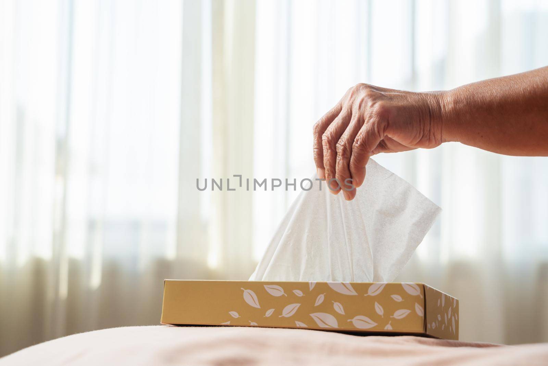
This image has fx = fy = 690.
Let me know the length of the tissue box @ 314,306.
21.8 cm
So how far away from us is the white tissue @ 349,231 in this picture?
59.1 cm
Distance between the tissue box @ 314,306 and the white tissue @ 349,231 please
9.7 cm
